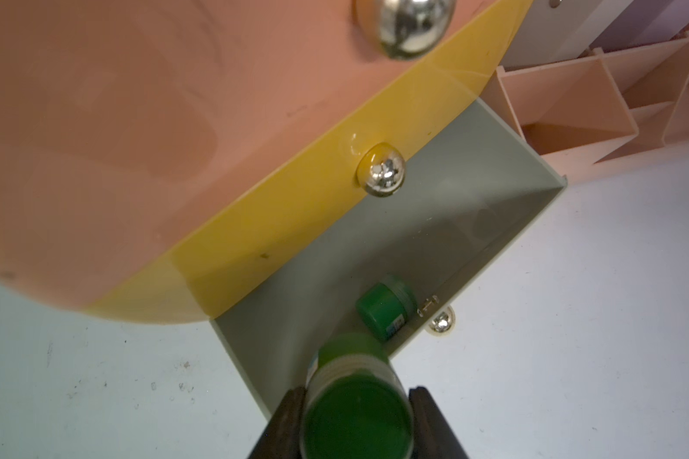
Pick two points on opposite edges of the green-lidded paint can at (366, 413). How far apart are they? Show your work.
Physical size ≈ 2.8 cm
Opposite edges: (303, 413), (411, 413)
Apparent size = 411 − 303 = 108 px
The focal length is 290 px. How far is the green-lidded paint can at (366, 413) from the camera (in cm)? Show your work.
Distance from the camera = focal length × physical size / apparent size = 290 × 2.8 / 108 = 7.5 cm
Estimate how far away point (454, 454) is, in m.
0.07
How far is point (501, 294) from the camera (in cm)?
26.3
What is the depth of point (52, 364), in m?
0.23
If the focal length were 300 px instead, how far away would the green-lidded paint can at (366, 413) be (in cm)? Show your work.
Distance from the camera = focal length × physical size / apparent size = 300 × 2.8 / 108 = 7.8 cm
